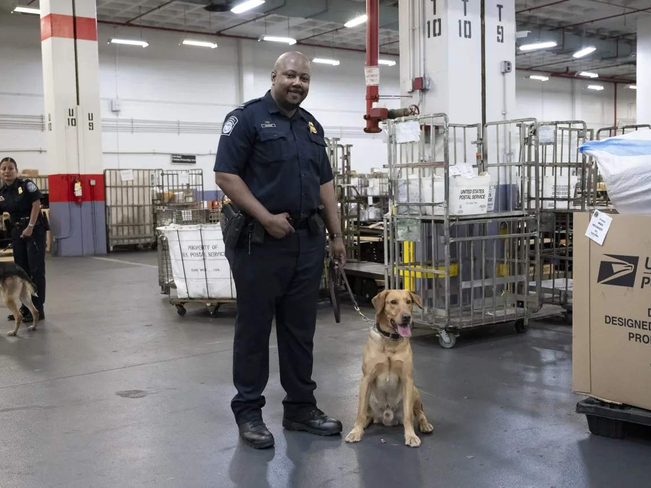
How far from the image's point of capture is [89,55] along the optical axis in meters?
13.3

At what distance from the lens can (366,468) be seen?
2975 millimetres

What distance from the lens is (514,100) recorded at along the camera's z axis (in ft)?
22.0

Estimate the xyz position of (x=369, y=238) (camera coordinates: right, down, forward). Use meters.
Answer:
(0.56, -0.07, 8.69)

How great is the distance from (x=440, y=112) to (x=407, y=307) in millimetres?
3275

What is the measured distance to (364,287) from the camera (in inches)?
301

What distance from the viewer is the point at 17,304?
7.07m

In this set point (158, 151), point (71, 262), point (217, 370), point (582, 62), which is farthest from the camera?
point (582, 62)

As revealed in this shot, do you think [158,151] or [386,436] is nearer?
[386,436]

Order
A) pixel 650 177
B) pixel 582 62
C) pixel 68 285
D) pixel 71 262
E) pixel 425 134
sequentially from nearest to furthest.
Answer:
1. pixel 650 177
2. pixel 425 134
3. pixel 68 285
4. pixel 71 262
5. pixel 582 62

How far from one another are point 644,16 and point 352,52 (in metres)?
8.64

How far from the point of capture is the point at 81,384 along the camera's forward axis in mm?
4475

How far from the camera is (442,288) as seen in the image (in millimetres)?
5875

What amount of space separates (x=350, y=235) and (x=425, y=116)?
3.09 m

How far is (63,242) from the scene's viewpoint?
13810 mm

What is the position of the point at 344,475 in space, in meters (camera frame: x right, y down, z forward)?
(0.08, 1.00, 2.91)

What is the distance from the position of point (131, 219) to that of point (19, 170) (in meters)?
3.56

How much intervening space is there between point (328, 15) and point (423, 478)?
13752 millimetres

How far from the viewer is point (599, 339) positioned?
10.9ft

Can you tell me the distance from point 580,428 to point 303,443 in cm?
144

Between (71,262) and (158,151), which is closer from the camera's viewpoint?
(71,262)

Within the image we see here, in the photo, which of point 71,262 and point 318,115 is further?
point 318,115

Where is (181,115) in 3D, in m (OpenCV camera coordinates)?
(-4.14, -3.70, 19.21)
